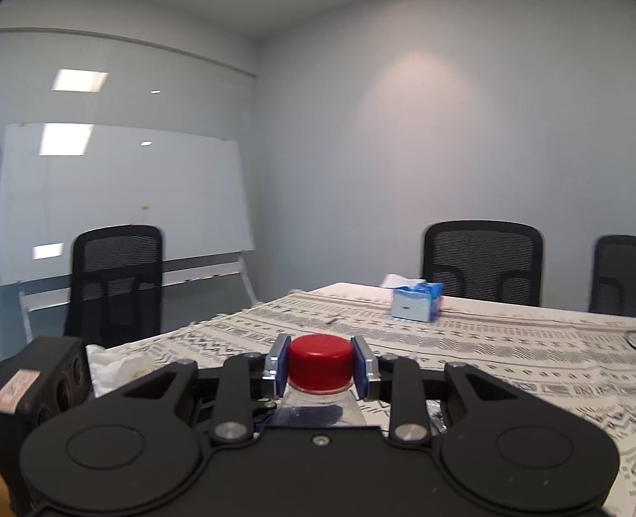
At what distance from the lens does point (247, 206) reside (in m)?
2.442

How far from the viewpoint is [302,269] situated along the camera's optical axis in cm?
218.4

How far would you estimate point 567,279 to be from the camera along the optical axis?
118.7 centimetres

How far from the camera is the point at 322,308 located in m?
0.800

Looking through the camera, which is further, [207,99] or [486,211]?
[207,99]

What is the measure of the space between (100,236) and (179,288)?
1.035 meters

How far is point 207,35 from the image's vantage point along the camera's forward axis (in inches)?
77.84

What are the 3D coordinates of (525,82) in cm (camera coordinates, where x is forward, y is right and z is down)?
(119.9, 112.5, -98.5)

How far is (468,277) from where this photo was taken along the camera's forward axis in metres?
0.949

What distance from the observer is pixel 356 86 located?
6.059 feet

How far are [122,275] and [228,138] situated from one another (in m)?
1.695

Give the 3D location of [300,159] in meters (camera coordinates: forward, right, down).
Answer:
(2.142, -0.126, -0.708)

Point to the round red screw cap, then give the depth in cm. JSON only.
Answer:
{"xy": [321, 362], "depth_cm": 11.8}

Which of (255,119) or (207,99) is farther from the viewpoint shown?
(255,119)

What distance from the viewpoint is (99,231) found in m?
0.871

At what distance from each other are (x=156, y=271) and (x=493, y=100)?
1785 mm

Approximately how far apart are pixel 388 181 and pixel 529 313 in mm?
1263

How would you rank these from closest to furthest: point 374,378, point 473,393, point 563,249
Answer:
point 473,393 < point 374,378 < point 563,249
